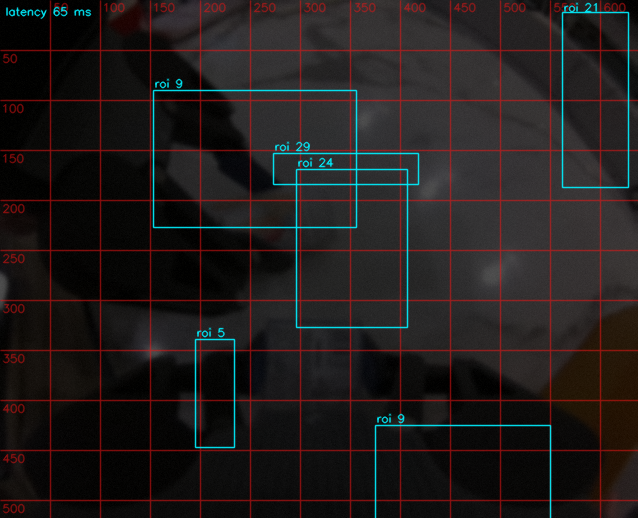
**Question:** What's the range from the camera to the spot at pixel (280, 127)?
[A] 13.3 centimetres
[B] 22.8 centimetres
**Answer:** B

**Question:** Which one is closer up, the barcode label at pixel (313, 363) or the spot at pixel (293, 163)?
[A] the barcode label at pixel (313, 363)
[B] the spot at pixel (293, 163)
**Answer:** A

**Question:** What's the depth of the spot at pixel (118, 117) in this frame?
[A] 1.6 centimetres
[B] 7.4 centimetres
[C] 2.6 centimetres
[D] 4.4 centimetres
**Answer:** B

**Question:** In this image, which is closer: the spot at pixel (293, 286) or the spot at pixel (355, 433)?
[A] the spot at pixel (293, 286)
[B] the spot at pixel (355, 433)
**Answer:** B

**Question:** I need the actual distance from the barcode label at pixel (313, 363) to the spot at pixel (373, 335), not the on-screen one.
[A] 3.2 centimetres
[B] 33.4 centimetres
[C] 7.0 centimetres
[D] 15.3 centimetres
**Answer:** C

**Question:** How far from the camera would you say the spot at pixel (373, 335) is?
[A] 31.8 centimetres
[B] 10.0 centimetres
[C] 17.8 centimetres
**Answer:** C

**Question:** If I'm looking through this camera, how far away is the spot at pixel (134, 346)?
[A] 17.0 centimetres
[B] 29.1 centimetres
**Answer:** A

